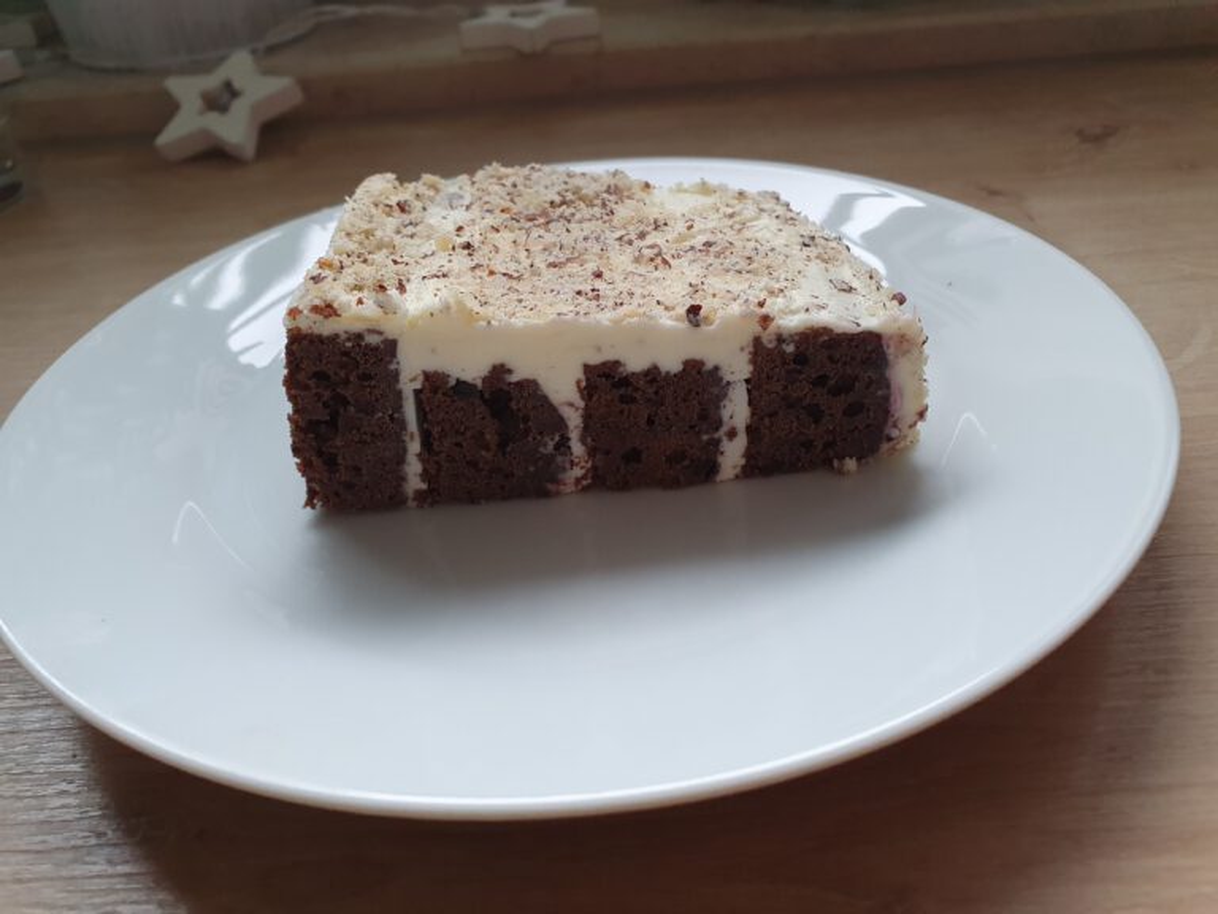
- How far does the white frosting topping at (592, 284) sit from the chocolate sponge layer at (532, 430) in cm? Just the number.
= 2.6
- How far does point (338, 619) sit from the slice of chocolate cake at (584, 341) in cm? Just the number.
= 6.0
- How far does point (516, 200) sit from point (513, 605) in cm? Just the number.
= 8.7
- Guess how far the slice of chocolate cake at (584, 341) is from the lens. (in cm) Just the number.
= 29.4
- Is the gap between the camera and the chocolate sponge layer at (532, 430) smaller than 61 cm? True or false?
= true
- Can you tell how far point (338, 619) is from the camera in cm? Just the number.
= 27.7
- Please compare point (516, 200) and point (513, 605) and say which is nearer to the camera.
= point (513, 605)
